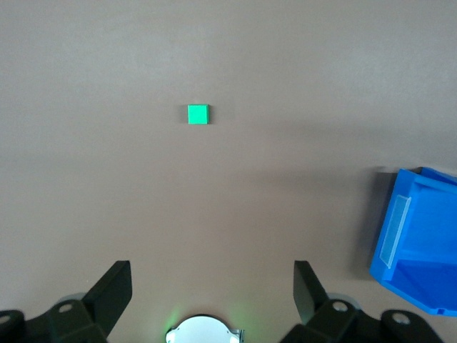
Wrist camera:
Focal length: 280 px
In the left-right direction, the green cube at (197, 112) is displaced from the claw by 2 inches left.
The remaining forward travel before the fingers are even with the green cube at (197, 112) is 14 inches.
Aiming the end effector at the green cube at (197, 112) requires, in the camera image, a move up.
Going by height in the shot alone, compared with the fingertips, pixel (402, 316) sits lower.
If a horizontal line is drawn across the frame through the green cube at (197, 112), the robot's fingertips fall below it.
